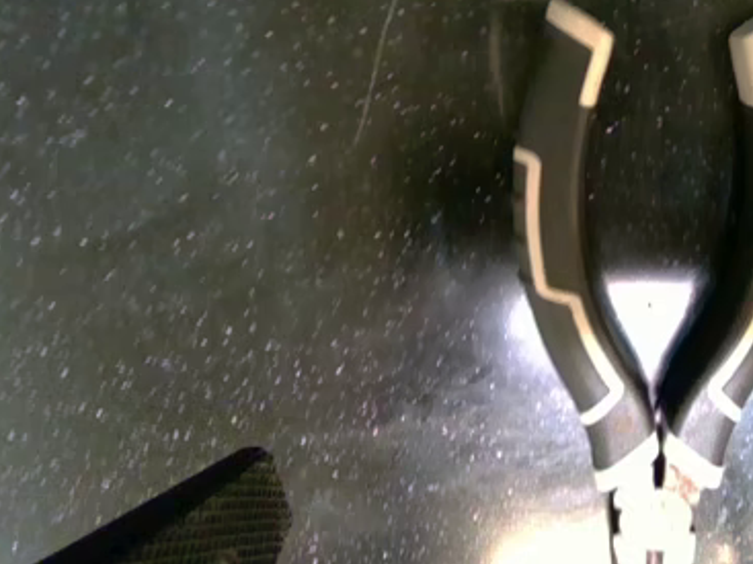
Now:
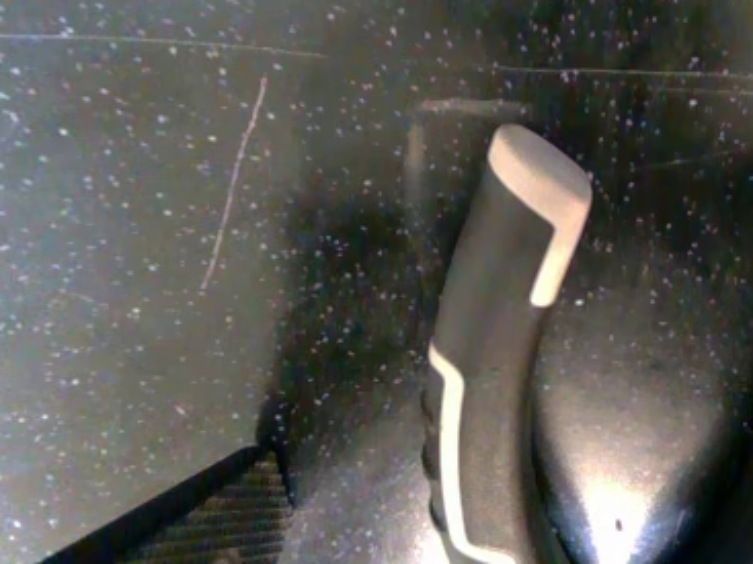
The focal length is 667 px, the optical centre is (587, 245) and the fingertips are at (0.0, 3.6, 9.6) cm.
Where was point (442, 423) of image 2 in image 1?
[526, 198]
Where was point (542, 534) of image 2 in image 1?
[597, 295]
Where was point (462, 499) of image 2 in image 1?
[542, 254]
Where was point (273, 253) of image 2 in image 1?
[403, 109]
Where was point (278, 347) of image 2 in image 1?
[405, 179]
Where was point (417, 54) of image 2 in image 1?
out of view
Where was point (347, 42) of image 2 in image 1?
out of view
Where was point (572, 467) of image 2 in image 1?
[613, 261]
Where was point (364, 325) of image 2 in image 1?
[465, 157]
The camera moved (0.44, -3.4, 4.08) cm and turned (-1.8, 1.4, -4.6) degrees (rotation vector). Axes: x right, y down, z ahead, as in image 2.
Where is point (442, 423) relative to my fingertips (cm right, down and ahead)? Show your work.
Match in image 1: (526, 198)
Lens distortion: small
Corrected for the turn = (526, 198) rotated by (1.8, -1.4, 4.6) degrees = (514, 171)
Parallax in y = 171 - 423 = -252 px
Pixels from centre = 171 - 245 = -74 px
Depth = (focal length · move down - pixels from centre · move ahead) / parallax = (667 · (-3.4) - (-74) · 4.08) / (-252) = (-2267.8 - (-301.92)) / (-252) = -1965.88 / (-252) = 7.8 cm
Right of the camera = (x - centre x) · depth / focal length = (442 - 587) · 7.8 / 667 = -1.7 cm
Down from the camera = (y - centre y) · depth / focal length = (423 - 245) · 7.8 / 667 = 2.1 cm
From the fingertips = (right, down, depth) - fingertips = (-1.7, 2.1, 7.8) - (0.0, 3.6, 9.6) = (-1.7, -1.5, -1.8) cm
Between the fingers? no
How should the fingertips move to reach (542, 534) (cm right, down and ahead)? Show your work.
Match in image 1: (597, 295)
Lens distortion: small
Corrected for the turn = (597, 295) rotated by (1.8, -1.4, 4.6) degrees = (578, 274)
Parallax in y = 274 - 534 = -260 px
Pixels from centre = 274 - 245 = 29 px
Depth = (focal length · move down - pixels from centre · move ahead) / parallax = (667 · (-3.4) - 29 · 4.08) / (-260) = (-2267.8 - 118.32) / (-260) = -2386.12 / (-260) = 9.2 cm
Right of the camera = (x - centre x) · depth / focal length = (542 - 587) · 9.2 / 667 = -0.6 cm
Down from the camera = (y - centre y) · depth / focal length = (534 - 245) · 9.2 / 667 = 4.0 cm
From the fingertips = (right, down, depth) - fingertips = (-0.6, 4.0, 9.2) - (0.0, 3.6, 9.6) = (-0.6, 0.4, -0.4) cm
Between the fingers? yes
